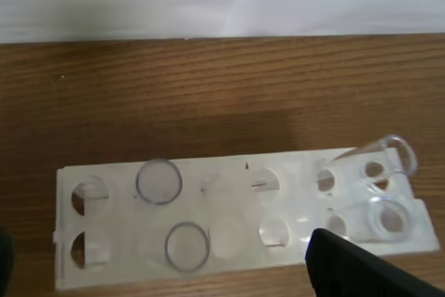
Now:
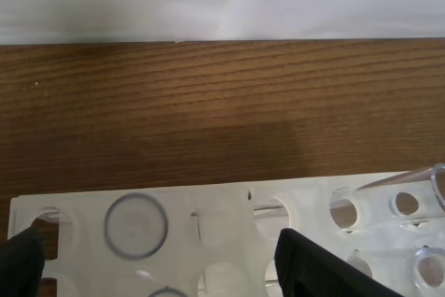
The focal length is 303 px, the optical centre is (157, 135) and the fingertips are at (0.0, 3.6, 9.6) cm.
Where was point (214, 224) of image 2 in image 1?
[218, 188]
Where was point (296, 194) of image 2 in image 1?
[285, 165]
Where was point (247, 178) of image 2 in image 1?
[246, 153]
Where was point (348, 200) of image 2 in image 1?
[328, 170]
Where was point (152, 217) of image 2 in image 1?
[171, 175]
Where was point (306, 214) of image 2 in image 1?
[292, 180]
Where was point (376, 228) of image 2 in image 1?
[347, 189]
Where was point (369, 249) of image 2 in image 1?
[341, 207]
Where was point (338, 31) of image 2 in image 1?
[332, 28]
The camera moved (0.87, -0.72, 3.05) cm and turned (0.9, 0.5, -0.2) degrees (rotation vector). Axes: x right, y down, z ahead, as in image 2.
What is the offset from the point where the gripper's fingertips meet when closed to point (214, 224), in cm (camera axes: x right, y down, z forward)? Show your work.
Match in image 1: (218, 188)
Lens distortion: small
Without the rotation = (218, 188) rotated by (-0.9, -0.5, 0.2) degrees = (215, 193)
Shift in y = 193 - 224 = -31 px
Pixels from centre = 193 - 135 = 58 px
Depth = (focal length · move down - pixels from centre · move ahead) / shift = (303 · (-0.72) - 58 · 3.05) / (-31) = (-218.16 - 176.9) / (-31) = -395.06 / (-31) = 12.7 cm
Right of the camera = (x - centre x) · depth / focal length = (214 - 157) · 12.7 / 303 = 2.4 cm
Down from the camera = (y - centre y) · depth / focal length = (224 - 135) · 12.7 / 303 = 3.7 cm
From the fingertips = (right, down, depth) - fingertips = (2.4, 3.7, 12.7) - (0.0, 3.6, 9.6) = (2.4, 0.1, 3.1) cm
Between the fingers? no
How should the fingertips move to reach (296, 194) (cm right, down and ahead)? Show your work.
Match in image 1: (285, 165)
Lens distortion: small
Without the rotation = (285, 165) rotated by (-0.9, -0.5, 0.2) degrees = (282, 170)
Shift in y = 170 - 194 = -24 px
Pixels from centre = 170 - 135 = 35 px
Depth = (focal length · move down - pixels from centre · move ahead) / shift = (303 · (-0.72) - 35 · 3.05) / (-24) = (-218.16 - 106.75) / (-24) = -324.91 / (-24) = 13.5 cm
Right of the camera = (x - centre x) · depth / focal length = (296 - 157) · 13.5 / 303 = 6.2 cm
Down from the camera = (y - centre y) · depth / focal length = (194 - 135) · 13.5 / 303 = 2.6 cm
From the fingertips = (right, down, depth) - fingertips = (6.2, 2.6, 13.5) - (0.0, 3.6, 9.6) = (6.2, -1.0, 3.9) cm
Between the fingers? no
